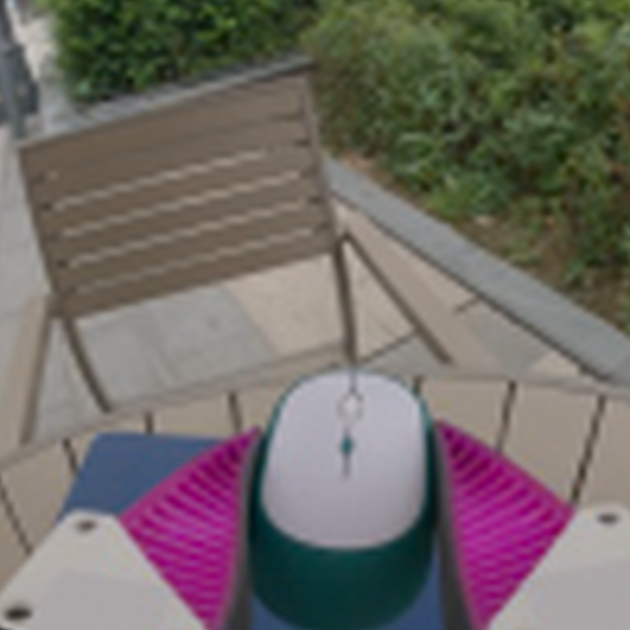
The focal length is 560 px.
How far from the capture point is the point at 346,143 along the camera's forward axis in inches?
100.33

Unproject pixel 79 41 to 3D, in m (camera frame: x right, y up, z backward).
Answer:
(-1.302, 1.409, -2.541)

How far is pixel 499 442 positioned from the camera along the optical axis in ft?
1.170

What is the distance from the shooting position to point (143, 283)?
2.724ft

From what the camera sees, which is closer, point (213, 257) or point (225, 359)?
point (213, 257)

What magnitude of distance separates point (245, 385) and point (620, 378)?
116.4 cm

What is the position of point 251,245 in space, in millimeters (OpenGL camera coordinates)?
(-99, 107, -856)

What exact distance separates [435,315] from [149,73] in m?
2.738

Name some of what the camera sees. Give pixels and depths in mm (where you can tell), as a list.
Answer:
- wooden slatted chair (181, 200): 816 mm
- computer mouse (346, 467)

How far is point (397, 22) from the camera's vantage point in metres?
2.086

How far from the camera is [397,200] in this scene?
213.9cm

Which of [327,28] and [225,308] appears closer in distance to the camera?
[225,308]

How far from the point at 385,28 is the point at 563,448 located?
2164 millimetres

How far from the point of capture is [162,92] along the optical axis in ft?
9.114

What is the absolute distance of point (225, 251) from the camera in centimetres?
84.7

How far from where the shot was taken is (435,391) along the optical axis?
40.6cm

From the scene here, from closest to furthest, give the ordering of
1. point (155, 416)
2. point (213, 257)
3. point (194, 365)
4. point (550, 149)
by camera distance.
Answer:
1. point (155, 416)
2. point (213, 257)
3. point (194, 365)
4. point (550, 149)

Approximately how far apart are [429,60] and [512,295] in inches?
40.05
